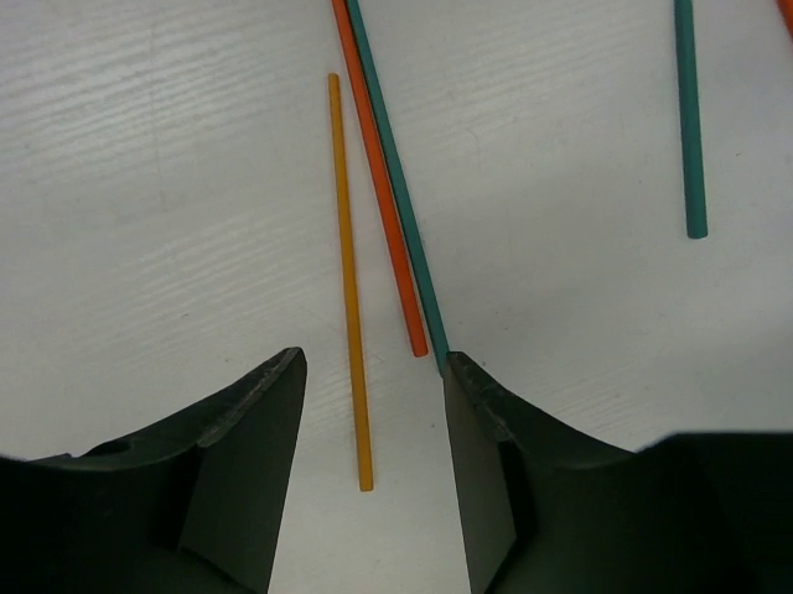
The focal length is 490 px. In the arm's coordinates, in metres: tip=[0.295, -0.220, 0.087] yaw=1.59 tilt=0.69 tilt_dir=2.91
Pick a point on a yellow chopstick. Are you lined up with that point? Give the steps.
Yellow chopstick: at (350, 285)
Going straight down, the gripper lands at: (349, 310)
Offset right in the image ≈ 0.000 m
Offset up in the image ≈ 0.011 m
Image right, in the arm's axes = (cos(yaw), sin(yaw)) = (cos(1.59), sin(1.59)) = (-0.019, 1.000)
Image up, in the arm's axes = (-sin(yaw), cos(yaw)) = (-1.000, -0.019)
Move = offset right × image right + offset up × image up = 0.000 × (-0.019, 1.000) + 0.011 × (-1.000, -0.019) = (-0.011, 0.000) m
New position = tip + move = (0.295, -0.220) + (-0.011, 0.000) = (0.284, -0.220) m
Distance to move = √((-0.011)² + 0.000²) = 0.011 m
Lined up (within 0.02 m)? 0.011 < 0.02, so yes
